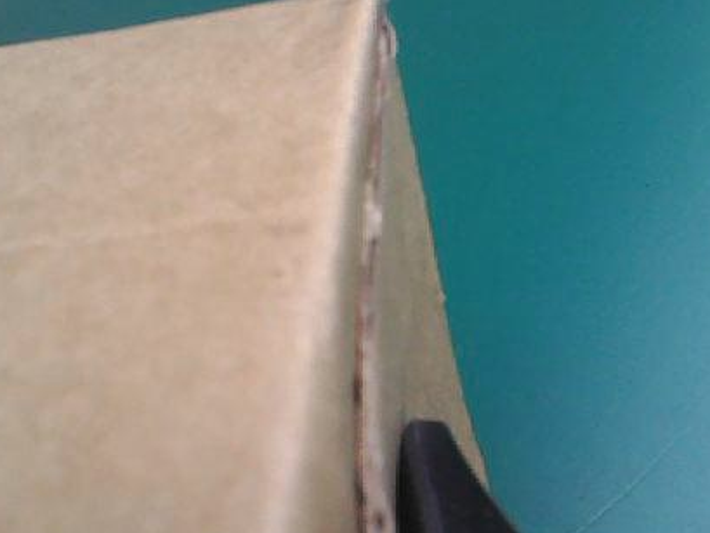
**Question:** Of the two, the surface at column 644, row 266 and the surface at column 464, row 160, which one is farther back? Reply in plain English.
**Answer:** Farther: the surface at column 464, row 160

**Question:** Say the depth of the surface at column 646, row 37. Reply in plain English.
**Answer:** Approximately 13.4 inches.

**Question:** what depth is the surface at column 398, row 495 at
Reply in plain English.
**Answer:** That's 3.9 inches.

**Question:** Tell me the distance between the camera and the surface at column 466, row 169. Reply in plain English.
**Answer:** The surface at column 466, row 169 sits about 13.1 inches away.

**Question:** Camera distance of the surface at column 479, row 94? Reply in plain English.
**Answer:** Its depth is about 13.9 inches.

